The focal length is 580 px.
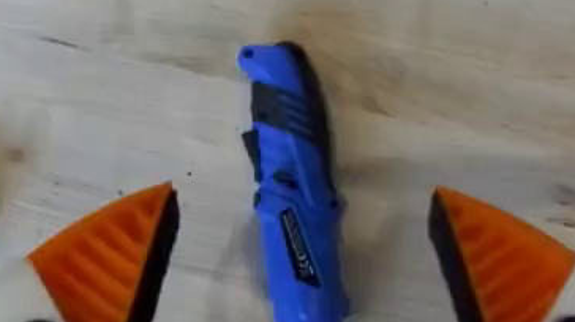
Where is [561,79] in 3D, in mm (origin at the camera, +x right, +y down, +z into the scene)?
(185, -55, 392)

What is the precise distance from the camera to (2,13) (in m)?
0.416

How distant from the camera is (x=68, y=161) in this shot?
404mm

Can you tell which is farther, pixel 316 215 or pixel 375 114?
pixel 375 114

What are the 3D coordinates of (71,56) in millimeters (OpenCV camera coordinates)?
(-150, -73, 411)

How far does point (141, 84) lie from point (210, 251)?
0.413 feet

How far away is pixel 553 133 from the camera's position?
389 mm

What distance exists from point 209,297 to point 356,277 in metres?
0.101

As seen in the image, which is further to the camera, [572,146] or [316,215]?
[572,146]

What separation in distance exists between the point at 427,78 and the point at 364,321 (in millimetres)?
171

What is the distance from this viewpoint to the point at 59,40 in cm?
41.2

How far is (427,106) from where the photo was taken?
395 mm

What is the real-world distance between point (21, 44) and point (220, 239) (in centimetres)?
19.6

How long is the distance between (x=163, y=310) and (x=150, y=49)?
0.593 feet

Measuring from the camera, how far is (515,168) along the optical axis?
38.8 cm

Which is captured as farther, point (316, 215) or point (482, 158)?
point (482, 158)

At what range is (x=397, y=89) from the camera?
1.303 feet

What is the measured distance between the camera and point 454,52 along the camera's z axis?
1.304ft

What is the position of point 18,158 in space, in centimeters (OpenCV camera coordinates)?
(-18.8, -0.1, 40.6)

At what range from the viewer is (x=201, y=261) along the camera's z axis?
39.4cm

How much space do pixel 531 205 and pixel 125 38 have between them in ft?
0.985
